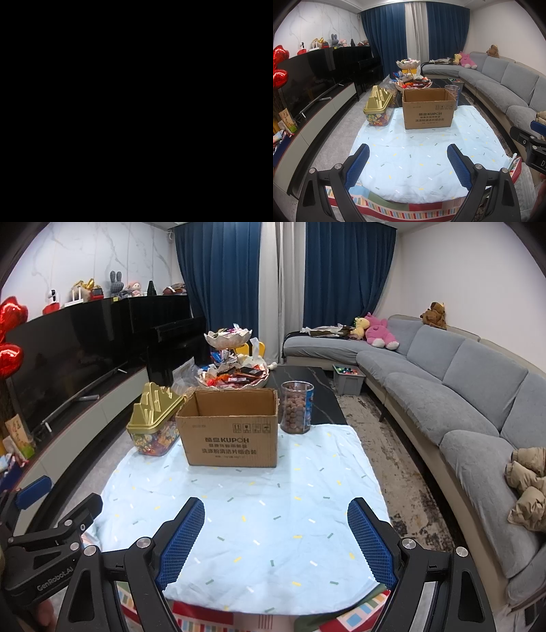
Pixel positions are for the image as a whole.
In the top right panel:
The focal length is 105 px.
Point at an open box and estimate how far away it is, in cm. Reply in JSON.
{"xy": [427, 109], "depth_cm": 44.2}
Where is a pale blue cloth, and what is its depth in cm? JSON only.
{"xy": [409, 153], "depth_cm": 39.6}
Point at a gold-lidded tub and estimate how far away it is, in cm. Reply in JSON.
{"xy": [379, 109], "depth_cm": 49.5}
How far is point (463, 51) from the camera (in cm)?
229.4
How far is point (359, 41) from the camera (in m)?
2.18
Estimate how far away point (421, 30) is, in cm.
204.5
